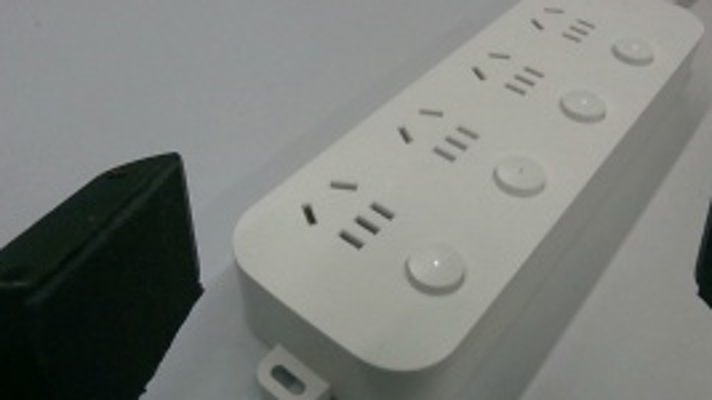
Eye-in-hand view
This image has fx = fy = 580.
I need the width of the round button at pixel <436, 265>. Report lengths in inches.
About 0.6 in

